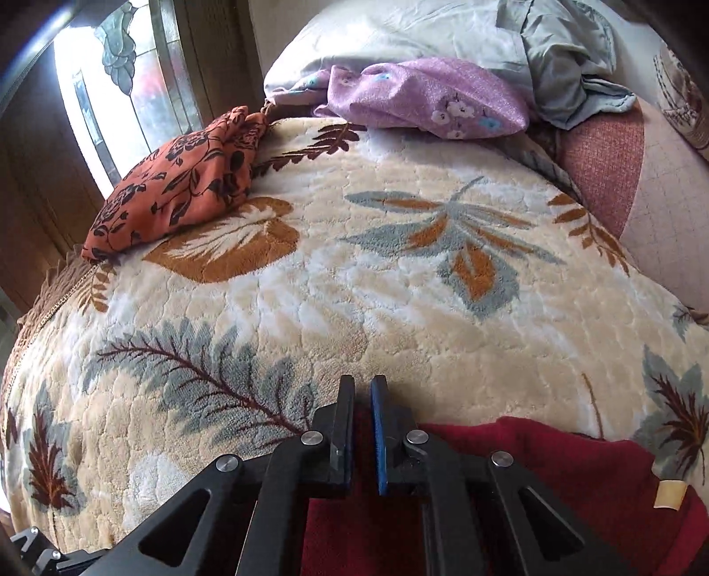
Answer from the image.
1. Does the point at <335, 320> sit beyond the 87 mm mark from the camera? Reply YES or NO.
YES
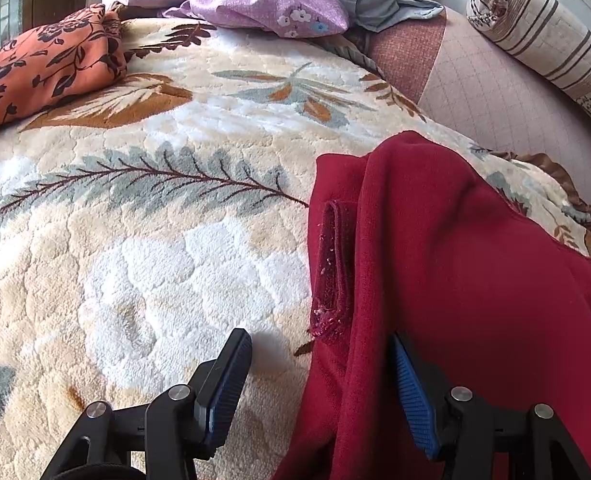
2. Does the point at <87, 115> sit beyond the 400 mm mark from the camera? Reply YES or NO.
NO
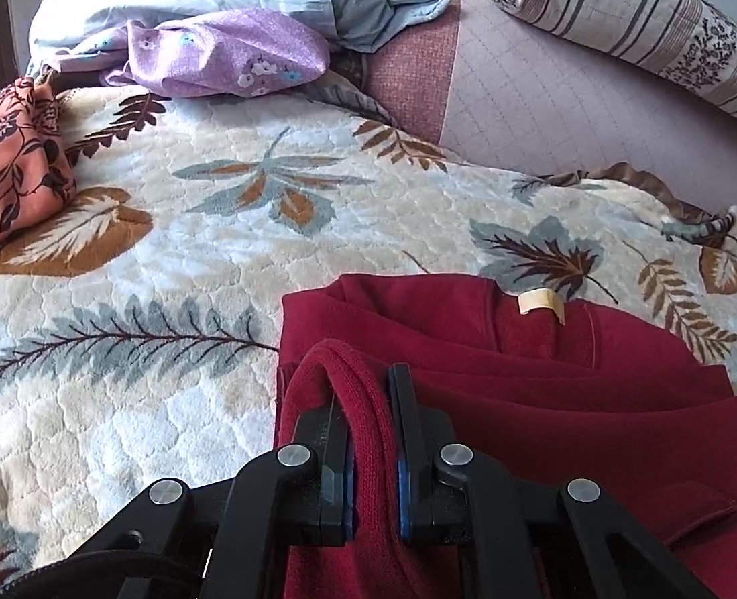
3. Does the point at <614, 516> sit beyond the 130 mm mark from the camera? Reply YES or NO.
NO
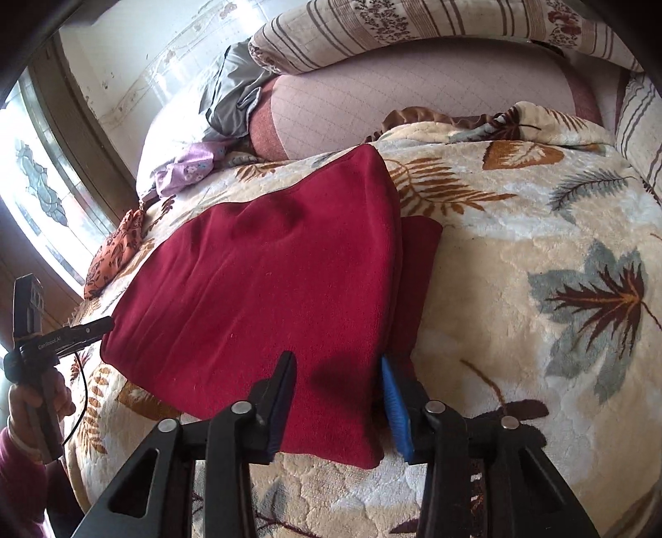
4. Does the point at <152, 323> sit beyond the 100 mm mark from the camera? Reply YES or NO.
YES
